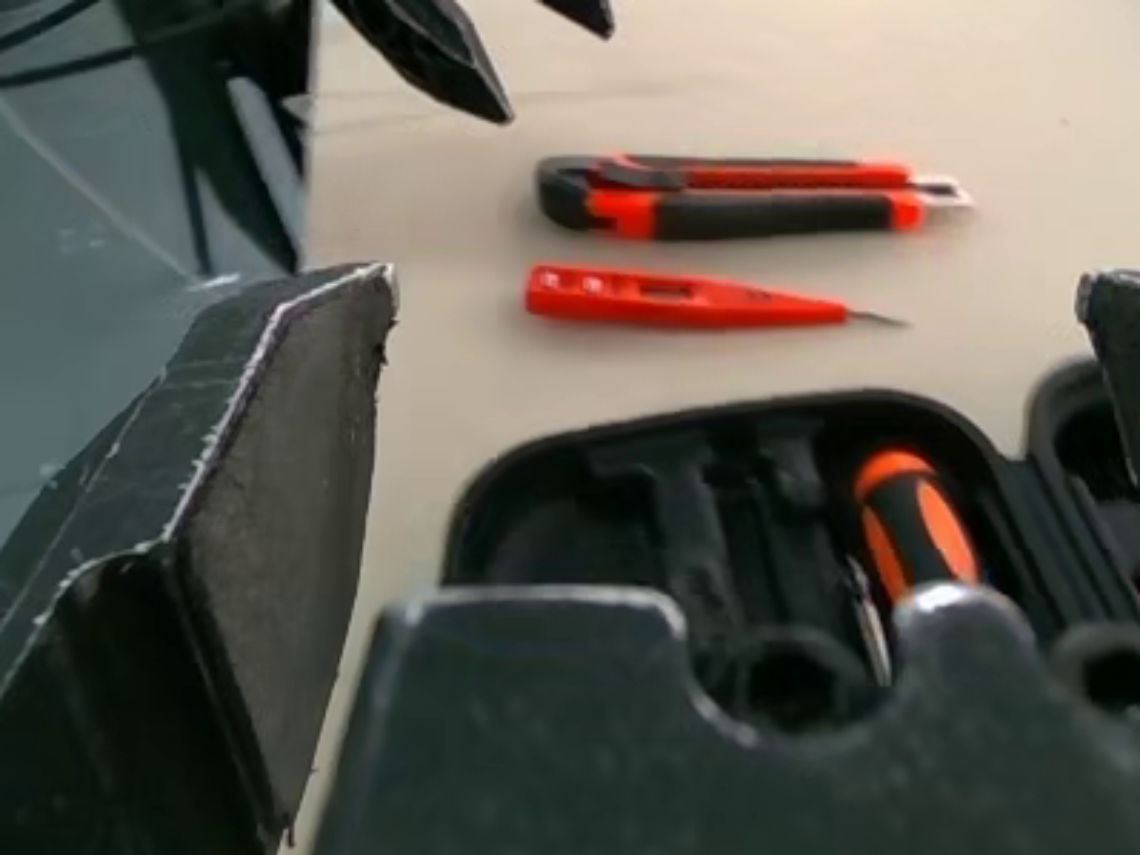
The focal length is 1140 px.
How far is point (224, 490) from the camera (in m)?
0.06
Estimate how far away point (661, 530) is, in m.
0.28
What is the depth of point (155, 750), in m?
0.06
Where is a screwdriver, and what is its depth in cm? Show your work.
Position in the image: (912, 524)
Edge pixels: (867, 542), (951, 508)
Size in the image = sqrt((951 - 867)^2 + (542 - 508)^2) = 91 px
True size ≈ 2.2 cm
Distance = focal length * true size / size in the image = 1140 * 2.2 / 91 = 27.6 cm
